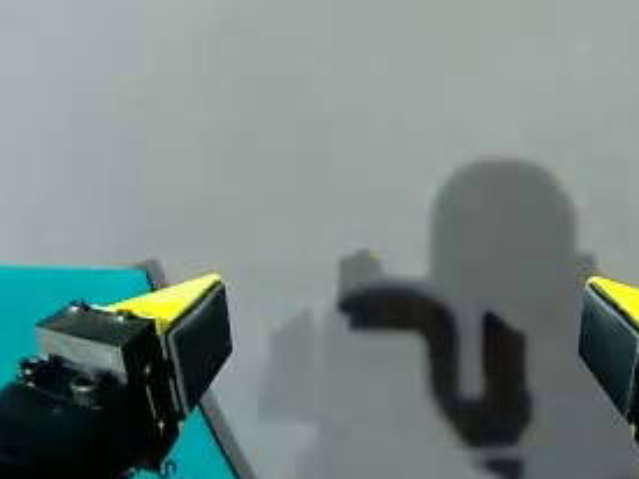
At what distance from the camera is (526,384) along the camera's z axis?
0.756 ft

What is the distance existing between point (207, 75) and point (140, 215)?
93 mm

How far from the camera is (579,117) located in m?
0.22

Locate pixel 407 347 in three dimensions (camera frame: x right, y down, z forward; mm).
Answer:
(42, 56, 246)

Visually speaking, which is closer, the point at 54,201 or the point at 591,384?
the point at 591,384

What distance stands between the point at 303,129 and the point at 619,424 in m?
0.23

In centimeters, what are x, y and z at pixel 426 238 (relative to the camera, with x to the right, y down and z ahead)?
(5.3, 0.0, 24.4)

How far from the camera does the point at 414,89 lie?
24.6 centimetres

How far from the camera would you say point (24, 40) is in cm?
32.6

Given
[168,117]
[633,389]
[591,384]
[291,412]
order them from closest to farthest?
1. [633,389]
2. [591,384]
3. [291,412]
4. [168,117]

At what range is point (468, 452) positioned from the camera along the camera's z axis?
0.24 m

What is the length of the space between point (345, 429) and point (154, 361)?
192 mm

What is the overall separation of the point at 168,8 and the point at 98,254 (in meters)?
0.16

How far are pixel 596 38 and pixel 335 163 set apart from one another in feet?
0.52

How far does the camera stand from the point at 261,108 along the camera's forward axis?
0.27 m

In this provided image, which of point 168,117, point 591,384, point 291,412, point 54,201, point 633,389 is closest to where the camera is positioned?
point 633,389

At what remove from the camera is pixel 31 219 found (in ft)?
1.03

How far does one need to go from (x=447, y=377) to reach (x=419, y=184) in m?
0.10

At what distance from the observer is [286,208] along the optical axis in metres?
0.26

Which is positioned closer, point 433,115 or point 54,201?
point 433,115

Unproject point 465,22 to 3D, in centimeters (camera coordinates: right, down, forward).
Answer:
(7.8, -11.7, 23.9)

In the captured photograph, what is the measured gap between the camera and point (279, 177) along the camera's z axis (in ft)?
0.87

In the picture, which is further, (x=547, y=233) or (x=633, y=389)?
(x=547, y=233)
